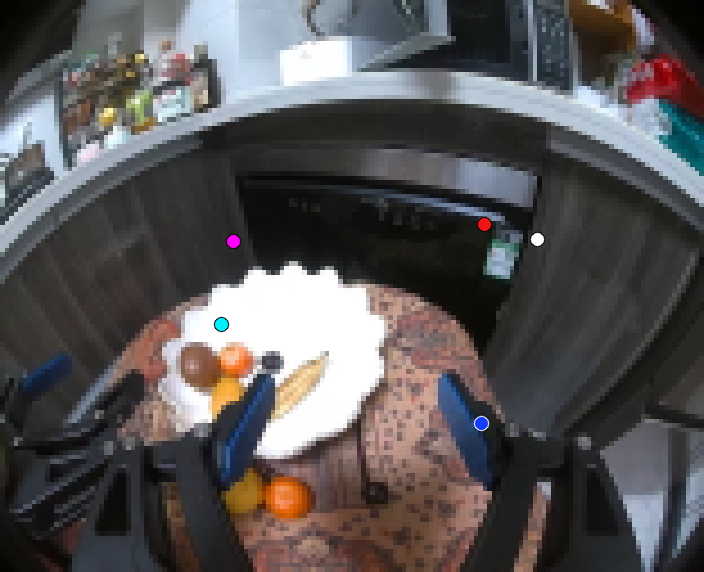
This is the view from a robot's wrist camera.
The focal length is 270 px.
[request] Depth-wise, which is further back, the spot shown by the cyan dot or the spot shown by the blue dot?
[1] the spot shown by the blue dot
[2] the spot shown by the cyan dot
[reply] [2]
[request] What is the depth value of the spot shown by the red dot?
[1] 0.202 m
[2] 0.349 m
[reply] [2]
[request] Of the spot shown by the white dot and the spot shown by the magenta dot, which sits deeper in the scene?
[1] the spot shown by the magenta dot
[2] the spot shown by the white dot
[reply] [1]
